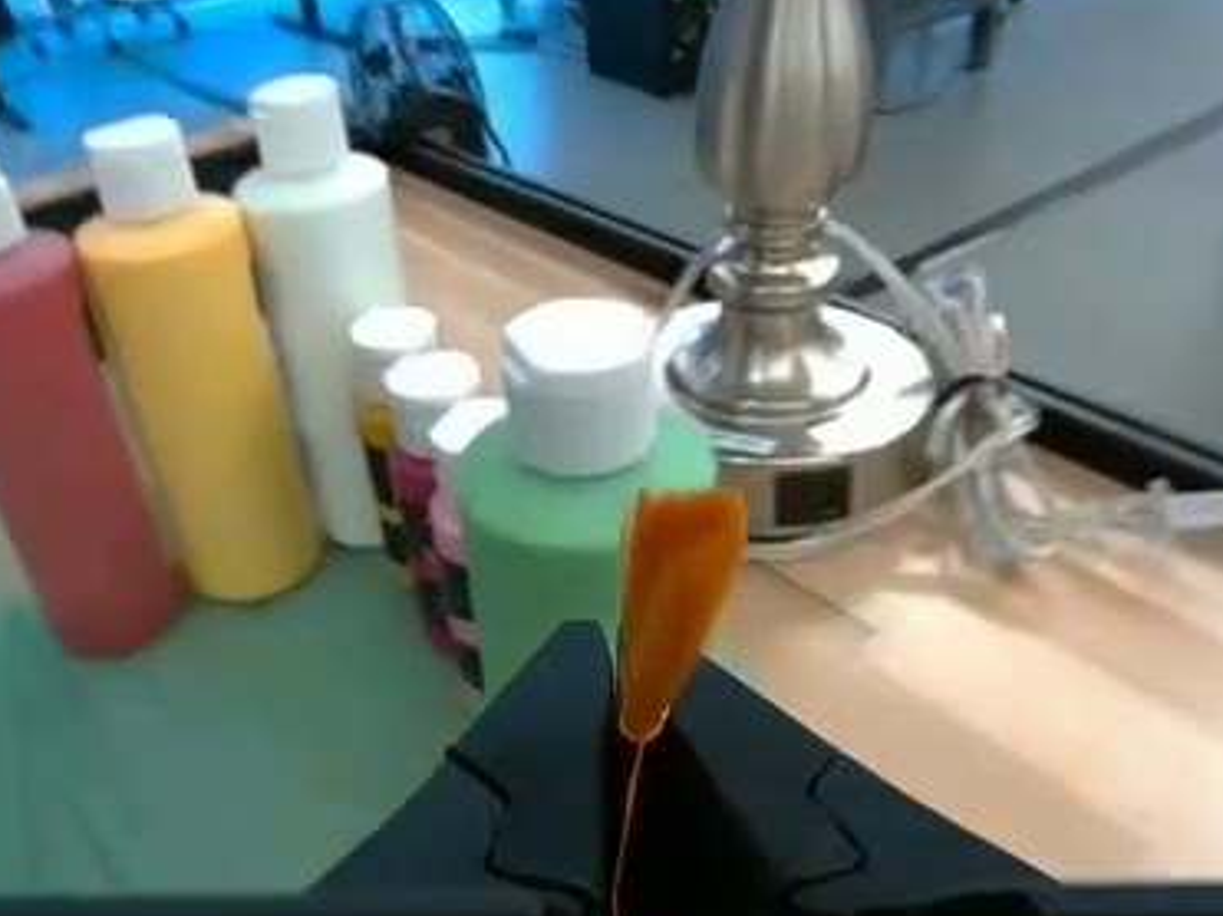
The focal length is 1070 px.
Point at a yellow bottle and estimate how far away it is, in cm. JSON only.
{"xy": [159, 248], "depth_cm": 30.6}
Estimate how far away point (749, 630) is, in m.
0.357
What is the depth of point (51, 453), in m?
0.320
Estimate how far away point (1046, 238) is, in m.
2.553
